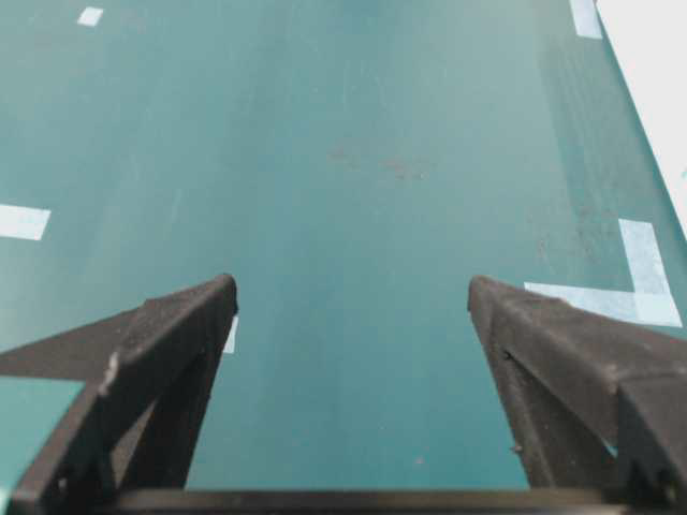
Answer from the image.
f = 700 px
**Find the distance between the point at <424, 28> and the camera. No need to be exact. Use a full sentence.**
From the lens, the point at <424, 28> is about 18 inches away.

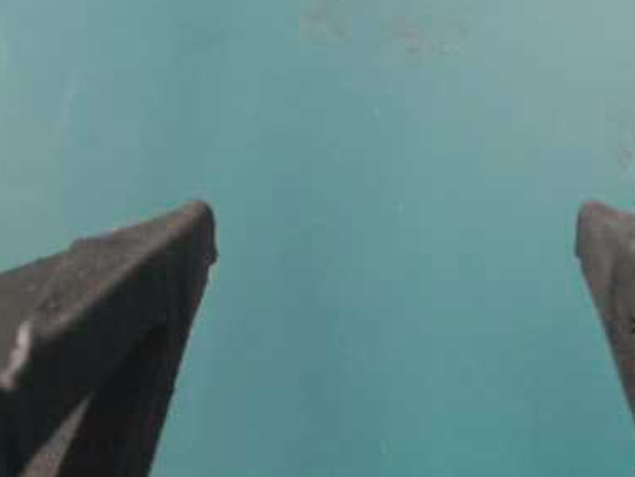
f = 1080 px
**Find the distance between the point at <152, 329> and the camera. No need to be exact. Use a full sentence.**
From the lens, the point at <152, 329> is about 5 inches away.

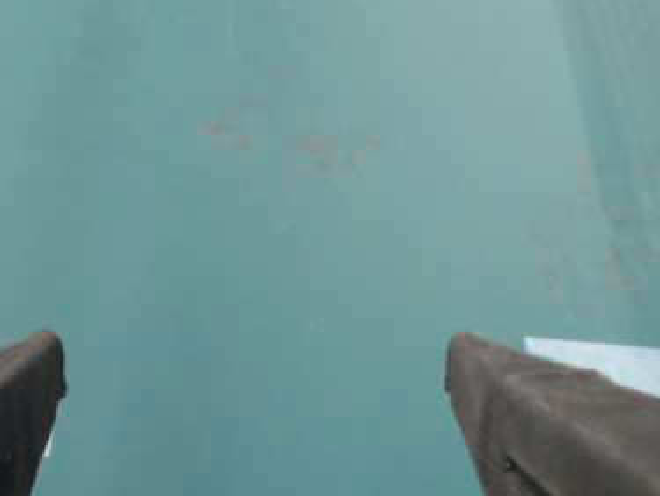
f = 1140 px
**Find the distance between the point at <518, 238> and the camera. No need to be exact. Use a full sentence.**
From the lens, the point at <518, 238> is about 14 inches away.

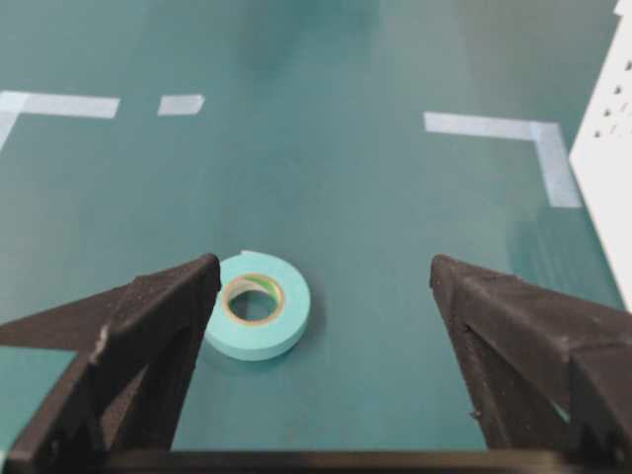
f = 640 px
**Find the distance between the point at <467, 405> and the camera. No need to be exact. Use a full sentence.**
From the lens, the point at <467, 405> is about 11 inches away.

